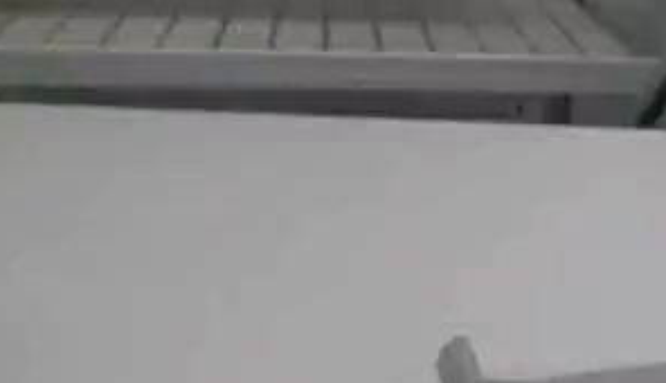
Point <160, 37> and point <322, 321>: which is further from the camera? point <160, 37>
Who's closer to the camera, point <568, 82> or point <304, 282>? point <304, 282>
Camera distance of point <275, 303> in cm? 28.3 cm
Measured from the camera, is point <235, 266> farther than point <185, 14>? no
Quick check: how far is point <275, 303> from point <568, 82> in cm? 61.4 cm
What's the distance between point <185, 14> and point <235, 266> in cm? 67.8 cm
